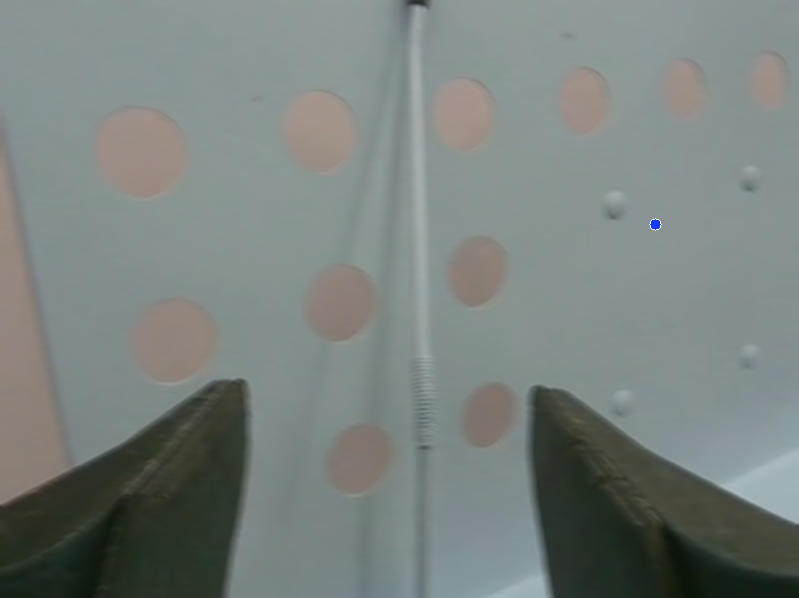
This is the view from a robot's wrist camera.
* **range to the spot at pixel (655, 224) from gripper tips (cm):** 14
